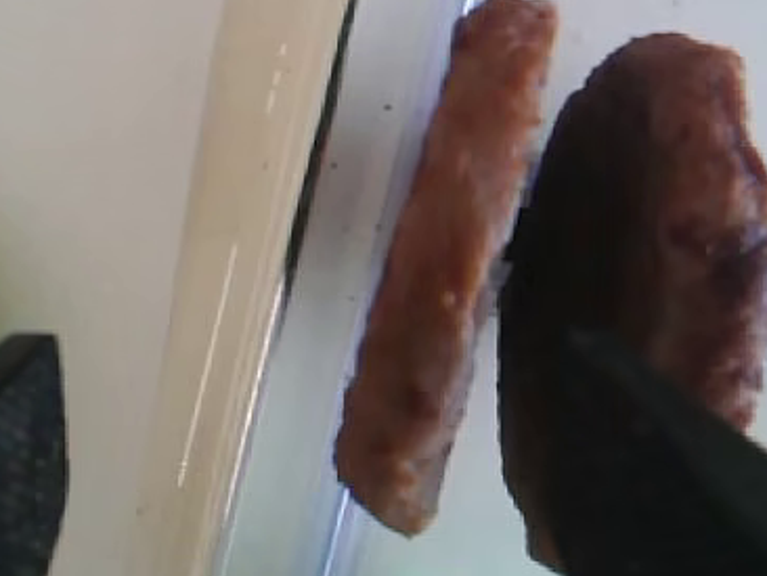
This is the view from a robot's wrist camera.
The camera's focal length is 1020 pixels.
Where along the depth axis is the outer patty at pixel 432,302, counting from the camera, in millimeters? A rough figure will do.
130 mm.
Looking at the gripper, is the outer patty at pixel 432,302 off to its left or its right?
Right.
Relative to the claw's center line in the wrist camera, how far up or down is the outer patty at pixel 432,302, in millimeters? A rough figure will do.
7 mm up.
